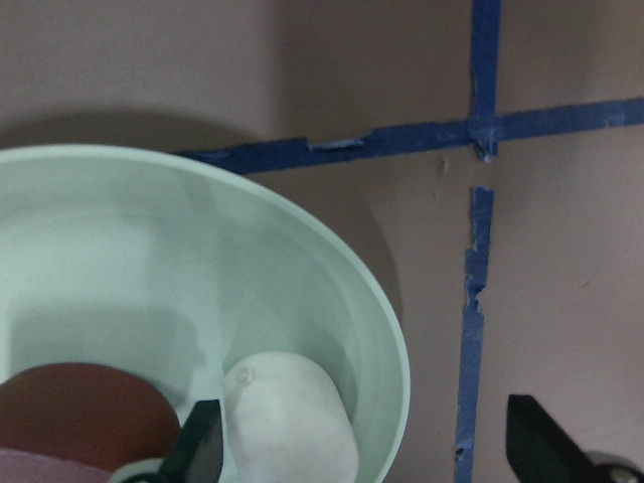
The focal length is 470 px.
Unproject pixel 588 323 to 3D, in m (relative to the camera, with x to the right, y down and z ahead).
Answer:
(0.119, 0.036, 0.211)

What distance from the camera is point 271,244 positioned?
15.3 cm

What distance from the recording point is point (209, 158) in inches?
5.90

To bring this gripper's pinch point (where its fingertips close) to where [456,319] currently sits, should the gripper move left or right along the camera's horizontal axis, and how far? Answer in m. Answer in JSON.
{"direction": "right", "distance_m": 0.043}

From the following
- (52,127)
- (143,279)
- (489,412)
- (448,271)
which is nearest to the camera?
(52,127)

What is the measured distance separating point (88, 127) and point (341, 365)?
0.393ft

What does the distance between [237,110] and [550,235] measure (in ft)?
0.430

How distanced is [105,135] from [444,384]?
168 mm

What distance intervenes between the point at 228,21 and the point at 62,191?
6.8 centimetres

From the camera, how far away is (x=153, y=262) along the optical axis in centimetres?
15.6

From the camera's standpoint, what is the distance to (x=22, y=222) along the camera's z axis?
138mm

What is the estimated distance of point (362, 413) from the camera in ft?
0.611

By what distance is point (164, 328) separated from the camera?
16.7 centimetres

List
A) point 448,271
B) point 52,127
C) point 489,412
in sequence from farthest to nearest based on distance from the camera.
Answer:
point 489,412
point 448,271
point 52,127

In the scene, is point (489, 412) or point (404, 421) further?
point (489, 412)

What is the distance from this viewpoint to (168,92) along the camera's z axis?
14.0cm

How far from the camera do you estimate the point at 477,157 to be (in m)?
0.168

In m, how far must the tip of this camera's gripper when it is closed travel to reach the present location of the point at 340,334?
0.028

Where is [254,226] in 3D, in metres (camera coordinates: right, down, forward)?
(-0.022, -0.005, 0.147)

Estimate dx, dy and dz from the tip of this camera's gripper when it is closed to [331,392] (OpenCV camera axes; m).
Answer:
(-0.010, 0.000, 0.018)

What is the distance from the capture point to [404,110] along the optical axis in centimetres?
15.6

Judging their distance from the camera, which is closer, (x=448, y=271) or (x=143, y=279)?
(x=143, y=279)

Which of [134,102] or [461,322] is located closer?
[134,102]

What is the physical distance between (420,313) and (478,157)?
2.60 inches

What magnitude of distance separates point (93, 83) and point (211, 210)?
0.050 metres

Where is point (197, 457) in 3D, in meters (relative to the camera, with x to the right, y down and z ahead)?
(-0.032, 0.054, 0.118)

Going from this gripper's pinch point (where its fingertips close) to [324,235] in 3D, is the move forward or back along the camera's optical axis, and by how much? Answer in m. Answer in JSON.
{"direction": "back", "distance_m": 0.022}
